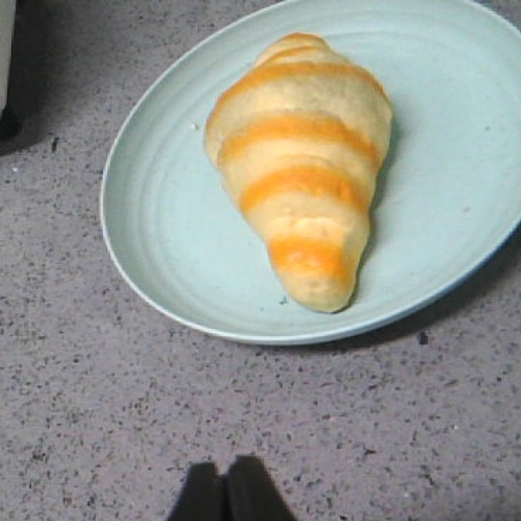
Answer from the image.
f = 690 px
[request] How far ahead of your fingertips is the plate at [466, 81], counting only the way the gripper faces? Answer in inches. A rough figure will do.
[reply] 9
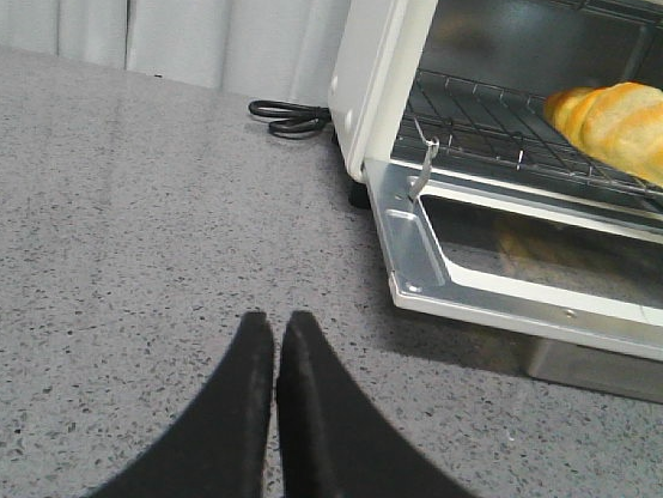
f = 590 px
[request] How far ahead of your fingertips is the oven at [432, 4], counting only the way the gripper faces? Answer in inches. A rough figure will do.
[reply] 11
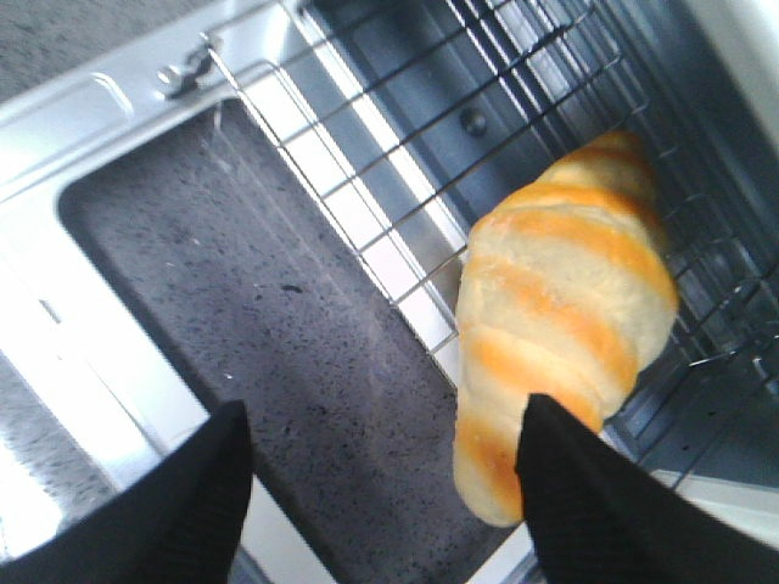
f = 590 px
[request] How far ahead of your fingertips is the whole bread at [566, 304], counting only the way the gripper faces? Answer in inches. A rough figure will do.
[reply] 3
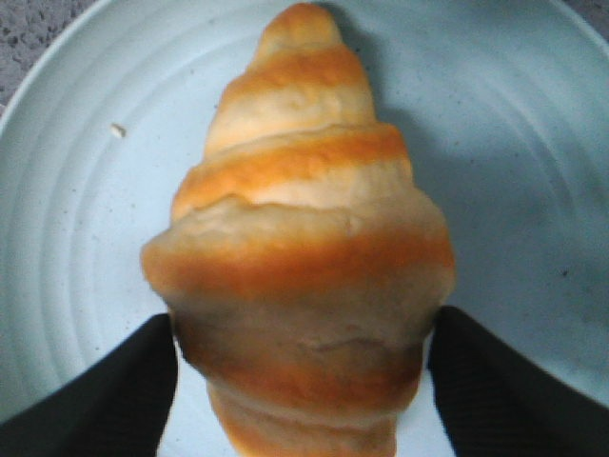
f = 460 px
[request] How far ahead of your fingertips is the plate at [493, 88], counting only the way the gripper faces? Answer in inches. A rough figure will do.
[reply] 2
